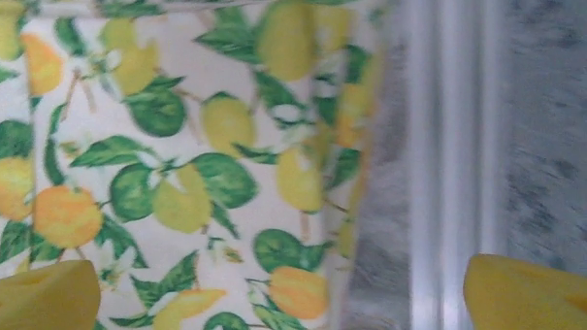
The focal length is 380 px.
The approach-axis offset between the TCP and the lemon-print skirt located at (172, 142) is 4.4 cm.
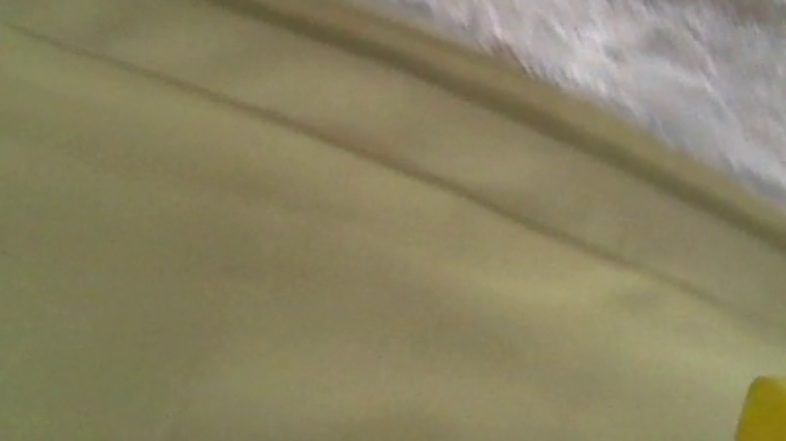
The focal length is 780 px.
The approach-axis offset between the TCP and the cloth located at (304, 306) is 12.1 cm.
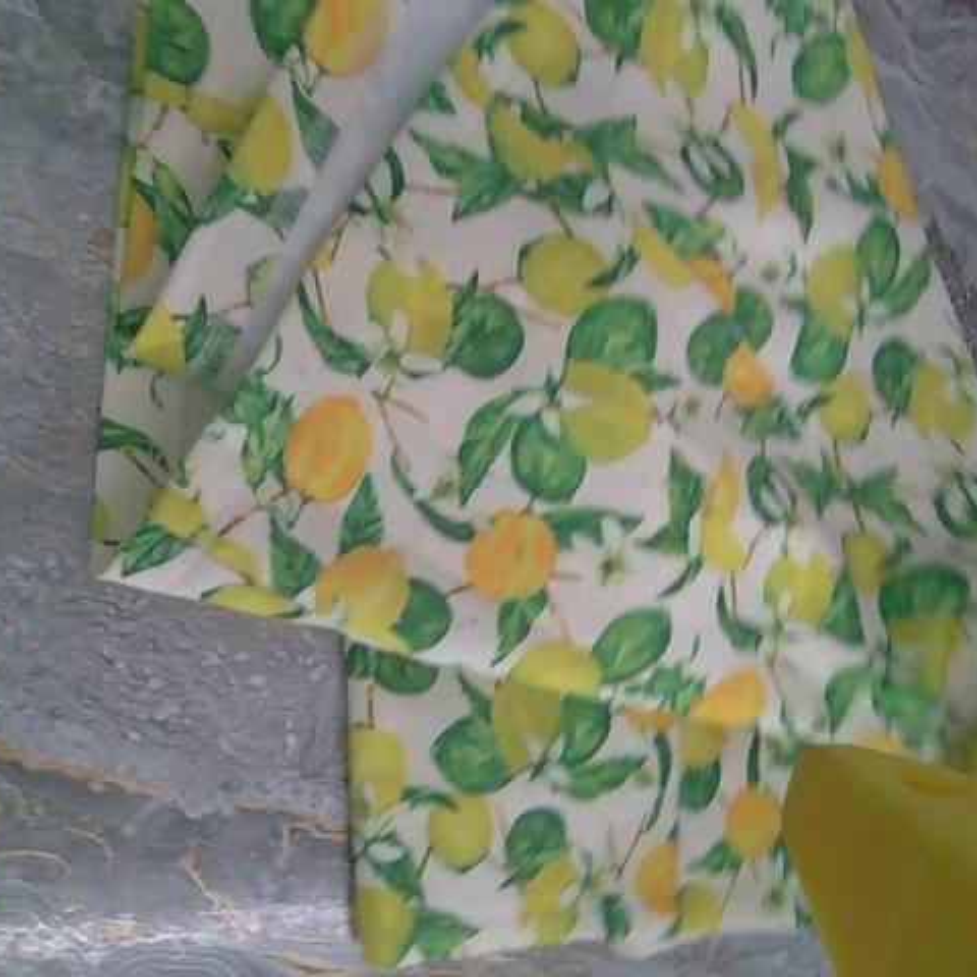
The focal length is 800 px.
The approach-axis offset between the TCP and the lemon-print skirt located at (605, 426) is 11.3 cm.
